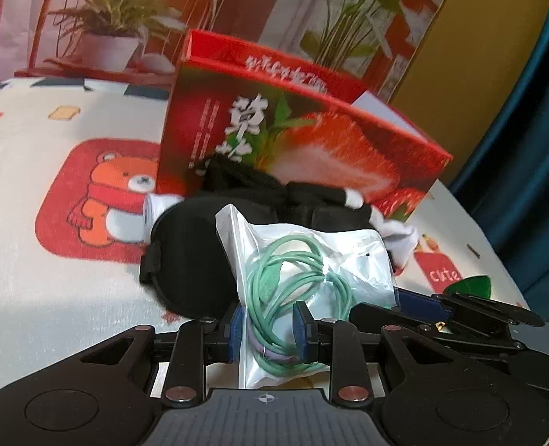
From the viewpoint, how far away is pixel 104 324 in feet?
0.492

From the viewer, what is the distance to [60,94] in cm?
33.2

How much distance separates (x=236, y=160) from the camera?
24.2 centimetres

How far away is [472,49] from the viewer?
1.781 feet

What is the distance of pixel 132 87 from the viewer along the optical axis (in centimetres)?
42.7

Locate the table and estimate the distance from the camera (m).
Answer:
[18,271], 0.141 m

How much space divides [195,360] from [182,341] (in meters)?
0.012

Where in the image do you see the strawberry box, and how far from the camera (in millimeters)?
(304, 146), 245 millimeters

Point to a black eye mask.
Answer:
(190, 264)

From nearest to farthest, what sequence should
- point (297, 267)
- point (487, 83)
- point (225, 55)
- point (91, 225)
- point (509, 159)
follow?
point (297, 267) < point (91, 225) < point (225, 55) < point (509, 159) < point (487, 83)

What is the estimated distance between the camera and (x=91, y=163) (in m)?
0.249

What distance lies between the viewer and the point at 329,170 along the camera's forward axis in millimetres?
270

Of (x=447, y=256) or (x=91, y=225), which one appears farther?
(x=447, y=256)

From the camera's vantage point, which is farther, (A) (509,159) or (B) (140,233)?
(A) (509,159)

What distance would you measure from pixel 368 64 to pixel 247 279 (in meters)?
0.693

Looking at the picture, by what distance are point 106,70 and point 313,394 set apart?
0.701 m

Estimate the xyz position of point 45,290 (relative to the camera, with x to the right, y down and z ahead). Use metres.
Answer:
(-0.149, 0.042, 0.144)

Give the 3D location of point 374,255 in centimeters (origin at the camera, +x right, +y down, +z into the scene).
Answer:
(7.2, 2.3, 20.2)

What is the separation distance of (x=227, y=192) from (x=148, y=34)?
0.511 metres

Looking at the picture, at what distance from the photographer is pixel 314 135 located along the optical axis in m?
0.240
